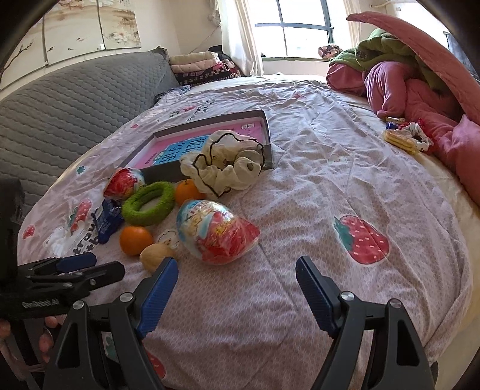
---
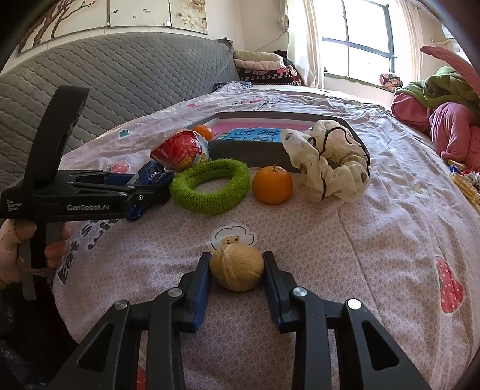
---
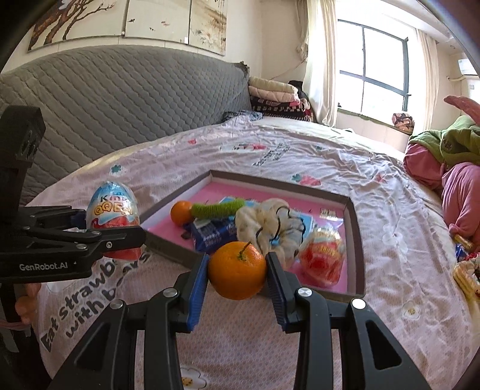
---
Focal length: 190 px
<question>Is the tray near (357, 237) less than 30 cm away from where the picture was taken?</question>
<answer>Yes.</answer>
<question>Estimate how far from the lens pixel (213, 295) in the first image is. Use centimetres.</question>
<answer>Approx. 14.0 cm.</answer>
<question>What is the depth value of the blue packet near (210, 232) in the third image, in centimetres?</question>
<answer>Approx. 22.6 cm.</answer>
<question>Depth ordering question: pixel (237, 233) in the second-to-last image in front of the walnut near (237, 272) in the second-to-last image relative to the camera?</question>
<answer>No.</answer>
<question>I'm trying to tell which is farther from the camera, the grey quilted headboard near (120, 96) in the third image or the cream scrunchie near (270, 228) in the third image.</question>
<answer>The grey quilted headboard.</answer>
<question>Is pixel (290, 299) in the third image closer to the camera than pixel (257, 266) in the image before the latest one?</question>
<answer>Yes.</answer>
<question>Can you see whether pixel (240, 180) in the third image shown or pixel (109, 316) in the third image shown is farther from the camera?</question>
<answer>Pixel (240, 180) in the third image shown.</answer>
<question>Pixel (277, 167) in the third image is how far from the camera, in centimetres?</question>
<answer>Approx. 48.8 cm.</answer>
